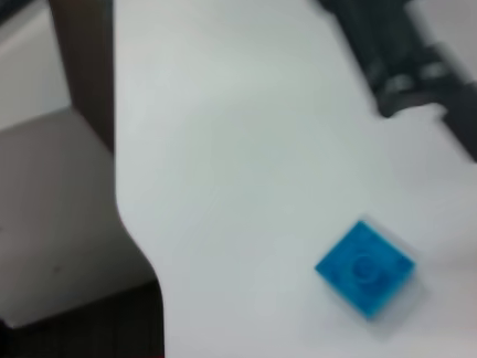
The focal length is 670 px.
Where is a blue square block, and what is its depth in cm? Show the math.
Pixel: (363, 267)
Edge pixels: (338, 244), (394, 293)
Apparent size = √((394 − 338)² + (293 − 244)²) = 74 px
Actual size ≈ 3.2 cm
Distance = focal length × actual size / apparent size = 670 × 3.2 / 74 = 29.0 cm
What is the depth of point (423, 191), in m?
0.310
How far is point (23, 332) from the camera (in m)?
1.121
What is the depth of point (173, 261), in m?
0.324
